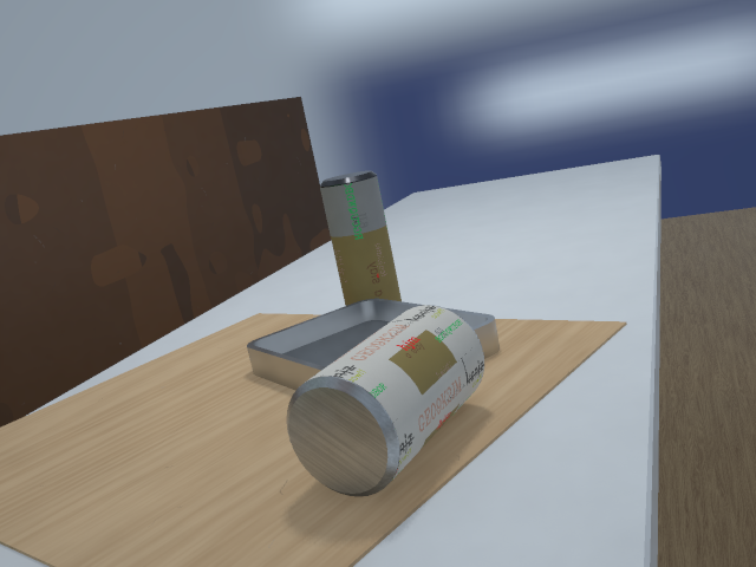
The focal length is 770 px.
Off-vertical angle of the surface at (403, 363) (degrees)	49
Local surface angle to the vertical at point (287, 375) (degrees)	0
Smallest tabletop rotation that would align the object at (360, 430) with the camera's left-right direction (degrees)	61
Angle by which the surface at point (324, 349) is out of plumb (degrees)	90
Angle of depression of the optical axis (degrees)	13
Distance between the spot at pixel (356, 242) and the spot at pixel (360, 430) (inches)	13
